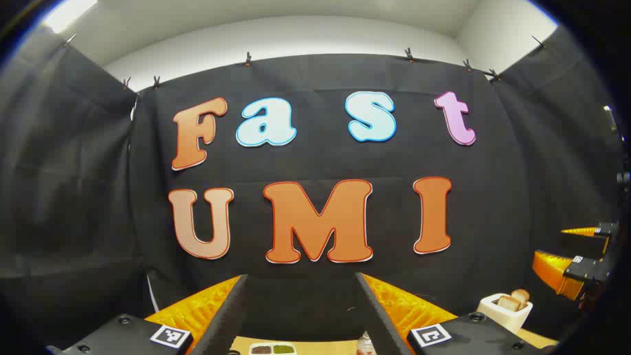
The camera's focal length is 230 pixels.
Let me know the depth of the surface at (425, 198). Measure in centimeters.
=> about 64.6 cm
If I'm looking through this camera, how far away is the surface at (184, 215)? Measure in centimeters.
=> about 78.9 cm
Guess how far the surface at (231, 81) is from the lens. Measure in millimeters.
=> about 886 mm
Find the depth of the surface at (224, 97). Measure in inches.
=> about 34.2 in
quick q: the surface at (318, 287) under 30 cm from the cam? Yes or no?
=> no
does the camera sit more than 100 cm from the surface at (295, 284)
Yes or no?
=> no
